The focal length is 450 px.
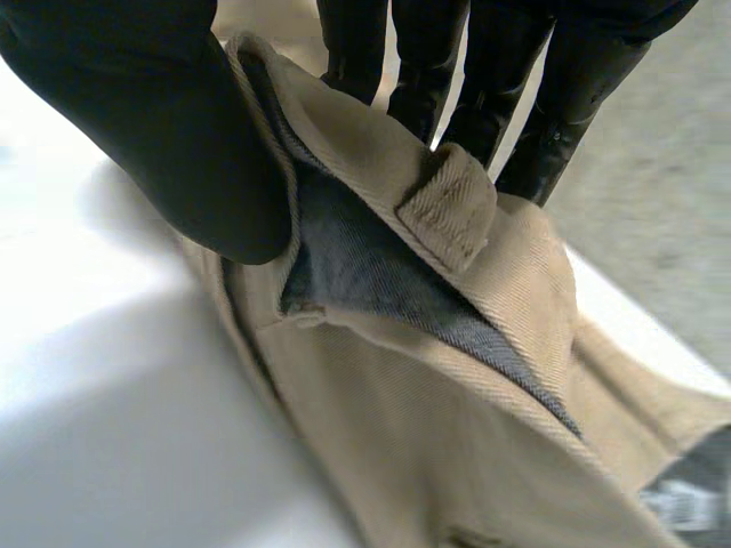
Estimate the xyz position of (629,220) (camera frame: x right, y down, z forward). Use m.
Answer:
(0.379, -0.070, 0.631)

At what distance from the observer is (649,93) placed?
1.964 feet

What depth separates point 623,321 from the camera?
564 millimetres

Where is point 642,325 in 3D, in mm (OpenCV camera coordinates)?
(368, 73, 584)

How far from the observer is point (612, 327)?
21.08 inches

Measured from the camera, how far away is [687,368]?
0.551 metres

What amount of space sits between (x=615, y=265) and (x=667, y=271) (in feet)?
0.211

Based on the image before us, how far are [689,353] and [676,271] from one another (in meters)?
0.111

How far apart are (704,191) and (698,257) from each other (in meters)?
0.087

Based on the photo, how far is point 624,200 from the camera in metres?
0.632

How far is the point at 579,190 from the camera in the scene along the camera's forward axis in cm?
66.1

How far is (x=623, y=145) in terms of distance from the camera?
62.3 centimetres

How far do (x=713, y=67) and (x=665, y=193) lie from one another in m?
0.159

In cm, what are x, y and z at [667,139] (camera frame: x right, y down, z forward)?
(40.9, -17.4, 59.4)

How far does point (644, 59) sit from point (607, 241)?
0.247m

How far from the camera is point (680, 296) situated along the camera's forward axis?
24.02 inches

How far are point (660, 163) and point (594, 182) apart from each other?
83mm

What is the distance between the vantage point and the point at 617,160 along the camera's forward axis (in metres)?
0.630
